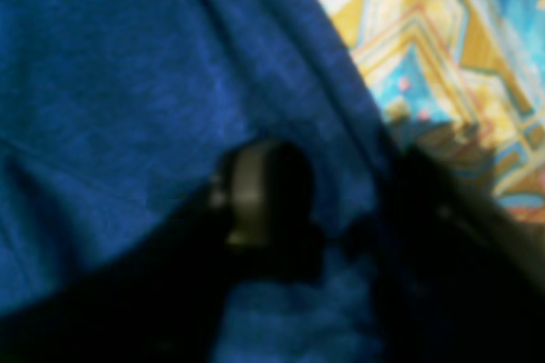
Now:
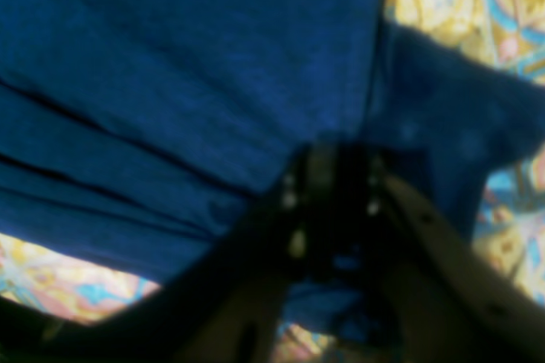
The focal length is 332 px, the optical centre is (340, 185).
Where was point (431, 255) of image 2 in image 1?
on the gripper
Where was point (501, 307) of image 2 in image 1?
on the gripper
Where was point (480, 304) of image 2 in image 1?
on the gripper
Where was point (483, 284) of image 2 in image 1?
on the gripper
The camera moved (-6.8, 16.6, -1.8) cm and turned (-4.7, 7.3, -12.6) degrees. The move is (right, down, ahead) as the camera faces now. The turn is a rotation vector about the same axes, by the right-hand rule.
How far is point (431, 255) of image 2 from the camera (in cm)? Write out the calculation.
Same point in image 1: it moves with the camera, so can't triangulate
Depth by eye ~ 7.0 cm
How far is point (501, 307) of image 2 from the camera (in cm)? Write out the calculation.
Same point in image 1: it moves with the camera, so can't triangulate
Depth by eye ~ 5.6 cm
